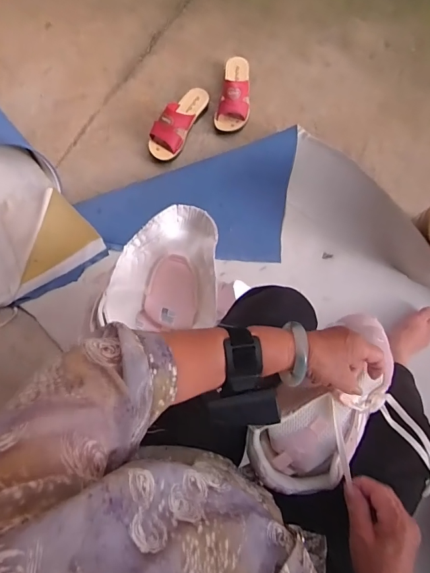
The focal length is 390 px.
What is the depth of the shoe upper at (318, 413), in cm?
50.5
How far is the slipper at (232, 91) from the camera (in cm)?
104.6
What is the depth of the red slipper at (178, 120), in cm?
101.6
